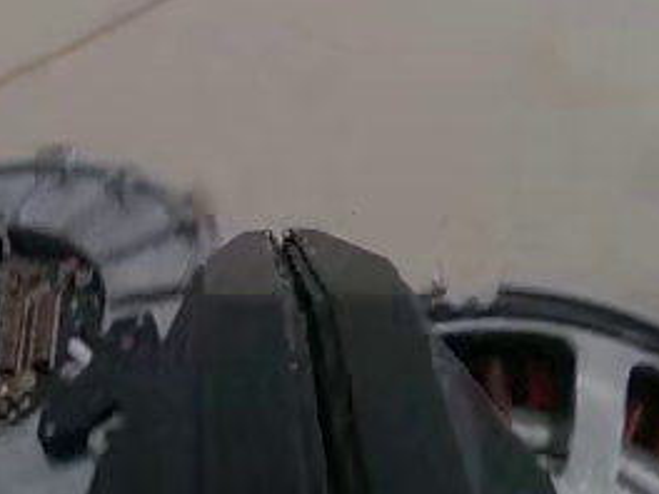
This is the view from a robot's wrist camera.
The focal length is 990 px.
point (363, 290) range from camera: 3.1 in
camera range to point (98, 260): 6.1 in
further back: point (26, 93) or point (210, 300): Point (26, 93)
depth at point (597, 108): 9.2 in
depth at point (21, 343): 5.7 in
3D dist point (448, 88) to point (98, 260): 4.2 in
